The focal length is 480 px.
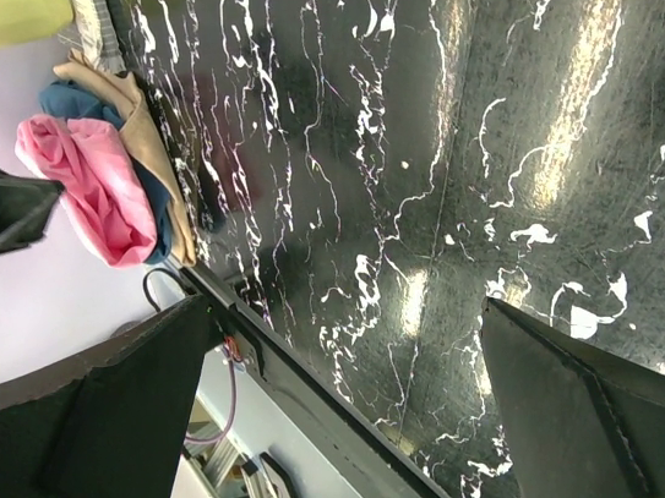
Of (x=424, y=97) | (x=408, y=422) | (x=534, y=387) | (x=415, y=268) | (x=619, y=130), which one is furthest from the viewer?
(x=408, y=422)

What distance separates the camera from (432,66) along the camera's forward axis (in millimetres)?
224

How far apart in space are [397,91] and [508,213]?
85 mm

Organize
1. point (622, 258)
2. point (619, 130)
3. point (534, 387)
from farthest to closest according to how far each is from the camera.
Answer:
point (622, 258), point (619, 130), point (534, 387)

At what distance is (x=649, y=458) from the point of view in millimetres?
65

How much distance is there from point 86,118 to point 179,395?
1.768 feet

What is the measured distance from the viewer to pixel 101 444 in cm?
8.6

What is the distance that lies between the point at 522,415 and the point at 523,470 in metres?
0.013

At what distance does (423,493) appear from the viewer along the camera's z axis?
0.445 m

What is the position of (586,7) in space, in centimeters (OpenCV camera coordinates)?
(8.9, -8.5, 16.3)

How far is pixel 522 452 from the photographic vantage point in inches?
4.46

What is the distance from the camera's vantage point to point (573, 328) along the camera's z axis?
0.753 feet

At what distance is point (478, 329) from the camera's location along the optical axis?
283mm

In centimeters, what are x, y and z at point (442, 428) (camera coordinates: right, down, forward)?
(8.5, 13.8, 36.6)

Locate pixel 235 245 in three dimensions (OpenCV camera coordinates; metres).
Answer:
(-0.105, -0.004, 0.525)

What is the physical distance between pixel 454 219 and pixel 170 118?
1.179 feet

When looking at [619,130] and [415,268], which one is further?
[415,268]

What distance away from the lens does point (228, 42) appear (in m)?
0.351

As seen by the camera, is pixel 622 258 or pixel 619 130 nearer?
pixel 619 130

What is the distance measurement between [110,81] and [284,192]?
322 mm

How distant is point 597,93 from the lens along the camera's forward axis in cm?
17.3

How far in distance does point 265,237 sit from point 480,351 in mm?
237

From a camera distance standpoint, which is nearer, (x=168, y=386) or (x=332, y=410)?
(x=168, y=386)
